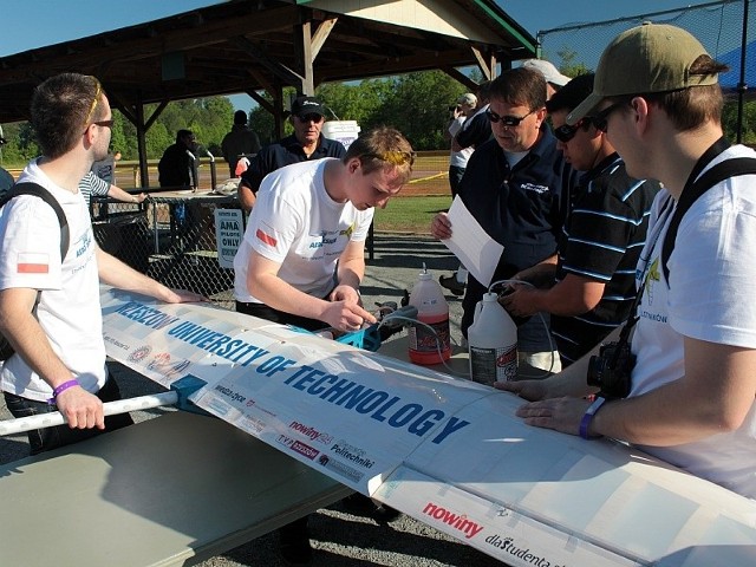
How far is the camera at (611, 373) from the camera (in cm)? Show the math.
Edges: (612, 341), (612, 399)
Actual span ≈ 14.0 cm
Span in pixels = 399 − 341 = 58 px
Focal length ≈ 650 px
Depth = focal length × actual span / span in pixels = 650 × 14.0 / 58 = 156.9 cm
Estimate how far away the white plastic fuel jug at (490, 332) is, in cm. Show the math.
Edges: (490, 291), (493, 384)
Actual span ≈ 32.6 cm
Span in pixels = √((493 − 490)² + (384 − 291)²) = 93 px
Depth = focal length × actual span / span in pixels = 650 × 32.6 / 93 = 227.8 cm
